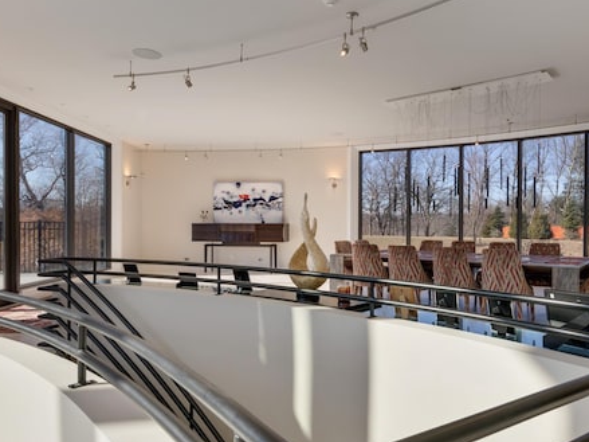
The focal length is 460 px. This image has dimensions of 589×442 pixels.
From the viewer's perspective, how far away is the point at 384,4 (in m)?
3.66

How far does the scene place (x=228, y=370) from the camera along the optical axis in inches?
156

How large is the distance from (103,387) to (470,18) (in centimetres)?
379

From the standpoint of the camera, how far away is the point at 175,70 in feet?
18.2

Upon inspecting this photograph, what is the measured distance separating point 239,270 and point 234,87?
3029 millimetres

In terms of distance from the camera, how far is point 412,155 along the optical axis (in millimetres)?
9688

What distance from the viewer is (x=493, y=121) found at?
24.3 ft

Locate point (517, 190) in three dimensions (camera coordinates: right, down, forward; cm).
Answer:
(424, -59, 832)

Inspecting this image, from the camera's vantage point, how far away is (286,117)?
783cm

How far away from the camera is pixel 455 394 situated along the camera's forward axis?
8.29 feet

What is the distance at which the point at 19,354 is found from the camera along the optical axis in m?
2.52

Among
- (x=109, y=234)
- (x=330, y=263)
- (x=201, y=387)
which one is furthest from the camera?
(x=109, y=234)

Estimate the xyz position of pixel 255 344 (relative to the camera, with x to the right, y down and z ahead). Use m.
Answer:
(-0.30, 1.00, 3.76)

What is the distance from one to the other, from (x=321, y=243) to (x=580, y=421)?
8727mm

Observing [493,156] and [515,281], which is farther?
[493,156]

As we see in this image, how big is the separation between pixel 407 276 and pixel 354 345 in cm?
220

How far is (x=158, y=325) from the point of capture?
4465mm

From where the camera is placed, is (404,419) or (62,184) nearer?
(404,419)

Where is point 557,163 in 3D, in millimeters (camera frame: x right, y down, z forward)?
(4769, -1049, 7861)

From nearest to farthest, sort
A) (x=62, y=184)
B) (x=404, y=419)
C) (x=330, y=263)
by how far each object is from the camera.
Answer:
(x=404, y=419) < (x=330, y=263) < (x=62, y=184)

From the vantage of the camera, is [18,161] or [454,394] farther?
[18,161]

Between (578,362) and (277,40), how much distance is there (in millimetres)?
3804

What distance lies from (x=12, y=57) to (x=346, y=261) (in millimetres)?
4427
